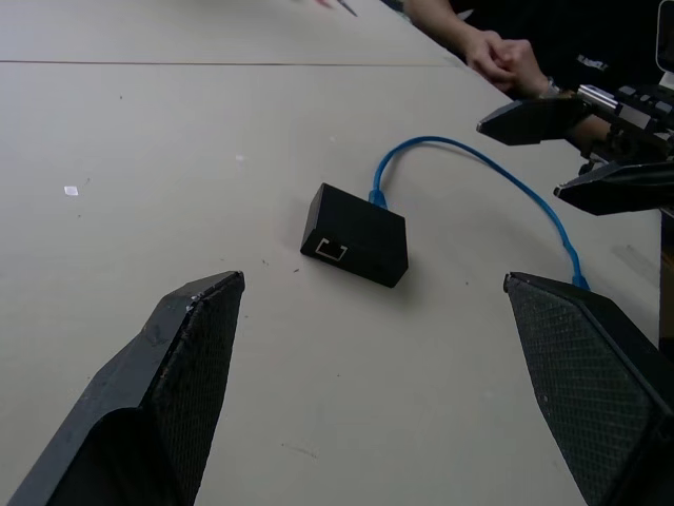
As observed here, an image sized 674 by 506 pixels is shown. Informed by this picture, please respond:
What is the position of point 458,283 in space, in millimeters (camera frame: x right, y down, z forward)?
(75, 18, 255)

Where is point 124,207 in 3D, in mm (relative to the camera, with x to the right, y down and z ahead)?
(-94, -21, 185)

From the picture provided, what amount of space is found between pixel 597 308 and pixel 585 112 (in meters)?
0.215

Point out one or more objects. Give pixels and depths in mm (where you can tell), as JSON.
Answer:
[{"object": "empty port", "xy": [333, 249], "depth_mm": 213}, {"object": "blue Ethernet cable", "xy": [499, 171]}]

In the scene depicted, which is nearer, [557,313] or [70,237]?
[557,313]

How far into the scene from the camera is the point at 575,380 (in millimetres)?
74

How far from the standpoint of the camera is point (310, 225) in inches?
8.60

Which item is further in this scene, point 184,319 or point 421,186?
point 421,186

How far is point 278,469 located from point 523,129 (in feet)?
0.734

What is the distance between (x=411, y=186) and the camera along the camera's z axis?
0.309 meters

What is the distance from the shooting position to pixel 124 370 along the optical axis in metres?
0.063

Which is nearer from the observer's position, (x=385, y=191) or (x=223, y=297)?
(x=223, y=297)

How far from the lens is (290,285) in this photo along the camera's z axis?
197mm

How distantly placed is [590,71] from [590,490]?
874mm

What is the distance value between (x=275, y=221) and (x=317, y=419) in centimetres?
10.6

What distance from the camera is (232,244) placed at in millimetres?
198

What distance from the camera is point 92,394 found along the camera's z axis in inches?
2.36

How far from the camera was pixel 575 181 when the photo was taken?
19.4 centimetres
